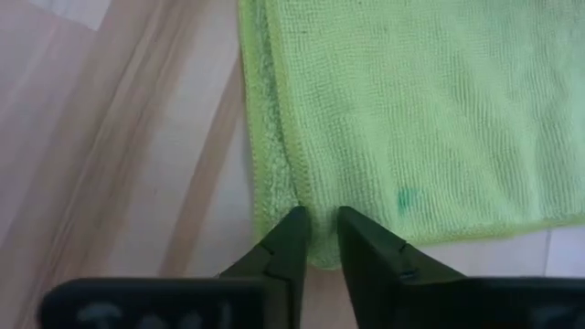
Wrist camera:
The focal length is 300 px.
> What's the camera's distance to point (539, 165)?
14.4 cm
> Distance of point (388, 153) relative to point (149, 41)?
9.8 cm
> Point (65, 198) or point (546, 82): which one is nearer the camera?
Point (65, 198)
